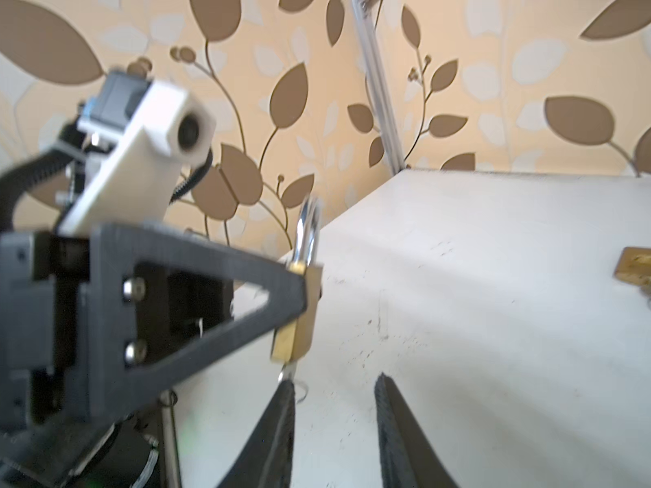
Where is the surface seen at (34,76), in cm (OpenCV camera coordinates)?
(-44.2, -23.9, 42.7)

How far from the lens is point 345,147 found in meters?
0.745

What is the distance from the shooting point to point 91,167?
0.145m

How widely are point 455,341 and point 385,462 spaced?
0.875 ft

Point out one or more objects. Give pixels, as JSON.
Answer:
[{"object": "key", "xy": [287, 371]}]

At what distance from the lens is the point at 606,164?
448mm

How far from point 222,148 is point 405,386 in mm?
538

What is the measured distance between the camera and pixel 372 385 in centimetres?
30.7

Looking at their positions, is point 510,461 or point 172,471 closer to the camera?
point 510,461

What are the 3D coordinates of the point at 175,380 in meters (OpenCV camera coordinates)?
(-0.054, 0.046, 0.103)

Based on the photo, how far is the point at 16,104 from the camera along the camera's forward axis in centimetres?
42.5

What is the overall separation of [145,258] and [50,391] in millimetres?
51

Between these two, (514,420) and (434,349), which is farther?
(434,349)

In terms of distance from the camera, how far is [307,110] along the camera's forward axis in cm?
66.4

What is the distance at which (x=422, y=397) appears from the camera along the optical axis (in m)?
0.276

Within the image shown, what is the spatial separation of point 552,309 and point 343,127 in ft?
1.967

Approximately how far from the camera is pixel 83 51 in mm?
447

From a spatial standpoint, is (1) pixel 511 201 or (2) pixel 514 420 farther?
(1) pixel 511 201
